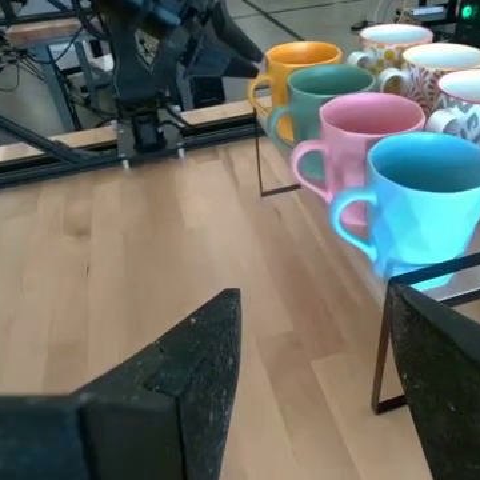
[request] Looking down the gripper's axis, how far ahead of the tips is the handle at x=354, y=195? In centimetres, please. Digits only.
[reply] 20.1
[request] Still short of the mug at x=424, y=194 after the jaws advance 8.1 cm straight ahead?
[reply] yes
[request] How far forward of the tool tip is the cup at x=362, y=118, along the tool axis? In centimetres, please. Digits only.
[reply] 31.4
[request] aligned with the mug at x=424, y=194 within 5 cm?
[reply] no
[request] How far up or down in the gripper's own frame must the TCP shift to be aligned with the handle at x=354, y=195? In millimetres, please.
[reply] down by 22
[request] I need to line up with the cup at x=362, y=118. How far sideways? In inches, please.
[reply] right by 2.8
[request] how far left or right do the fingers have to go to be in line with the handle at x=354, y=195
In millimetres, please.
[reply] right by 47
